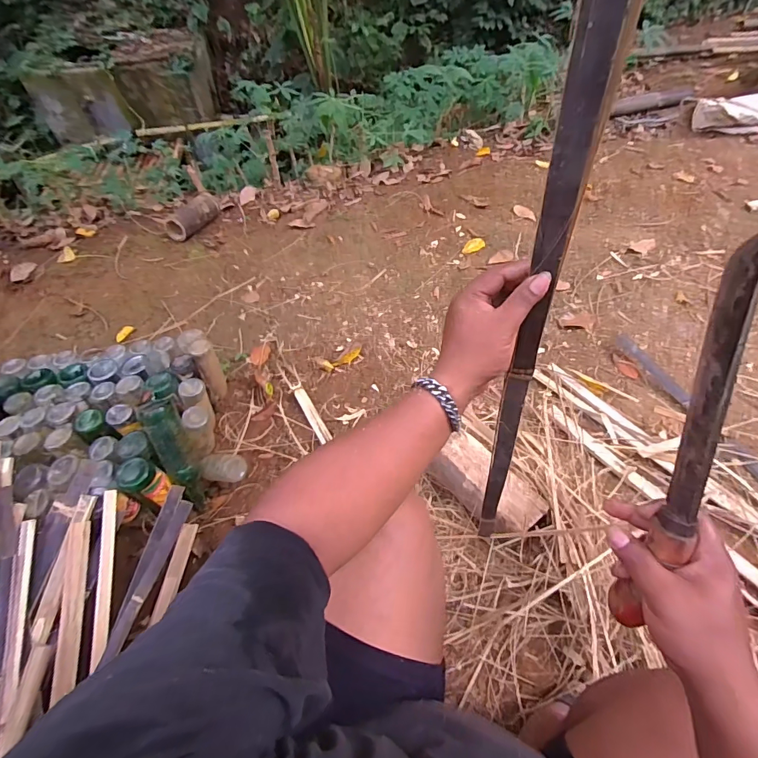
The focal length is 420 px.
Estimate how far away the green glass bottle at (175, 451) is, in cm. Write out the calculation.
Edge pixels: (151, 400), (200, 506)
Real size ≈ 26.4 cm
Apparent size = sqrt((200 - 151)^2 + (506 - 400)^2) = 117 px
Distance from the camera = focal length * real size / apparent size = 420 * 26.4 / 117 = 94.8 cm
